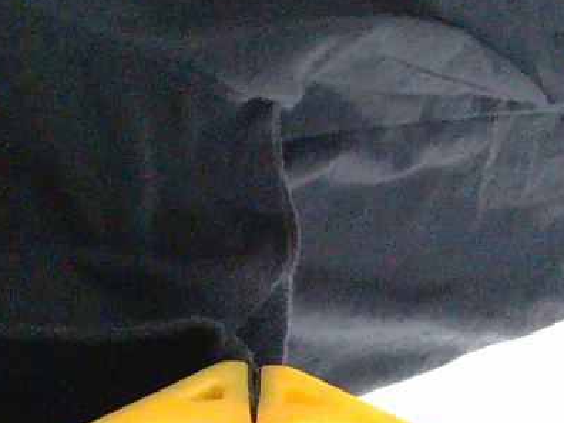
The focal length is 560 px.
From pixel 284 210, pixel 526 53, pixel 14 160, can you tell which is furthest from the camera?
pixel 526 53

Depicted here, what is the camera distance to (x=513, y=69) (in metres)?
0.212

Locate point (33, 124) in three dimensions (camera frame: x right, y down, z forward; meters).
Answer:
(-0.057, -0.020, 0.125)

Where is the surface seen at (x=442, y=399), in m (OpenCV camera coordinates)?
(0.071, 0.084, 0.257)

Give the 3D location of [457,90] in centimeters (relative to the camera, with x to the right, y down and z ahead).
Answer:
(6.3, -4.3, 20.3)

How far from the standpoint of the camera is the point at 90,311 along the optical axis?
0.131 meters

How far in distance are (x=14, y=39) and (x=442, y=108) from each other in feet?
0.475

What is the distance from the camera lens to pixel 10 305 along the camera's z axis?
0.399 feet

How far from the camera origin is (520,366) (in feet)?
0.957

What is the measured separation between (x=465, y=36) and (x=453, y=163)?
4.8cm

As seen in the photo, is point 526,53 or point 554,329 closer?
point 526,53

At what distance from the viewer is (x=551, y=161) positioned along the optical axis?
0.857 ft

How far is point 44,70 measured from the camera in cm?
12.4

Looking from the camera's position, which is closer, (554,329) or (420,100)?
(420,100)

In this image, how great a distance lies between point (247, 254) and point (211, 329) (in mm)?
32

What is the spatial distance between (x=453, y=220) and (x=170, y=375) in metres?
0.139

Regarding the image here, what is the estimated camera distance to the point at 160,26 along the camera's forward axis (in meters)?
0.136

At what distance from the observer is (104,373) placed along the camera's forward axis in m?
0.124

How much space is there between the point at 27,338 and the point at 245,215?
61 mm

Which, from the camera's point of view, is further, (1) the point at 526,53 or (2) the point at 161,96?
(1) the point at 526,53

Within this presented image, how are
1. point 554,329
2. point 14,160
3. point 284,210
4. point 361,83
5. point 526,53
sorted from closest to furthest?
1. point 14,160
2. point 284,210
3. point 361,83
4. point 526,53
5. point 554,329

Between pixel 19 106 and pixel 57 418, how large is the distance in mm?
71

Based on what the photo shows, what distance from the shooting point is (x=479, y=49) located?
0.195m
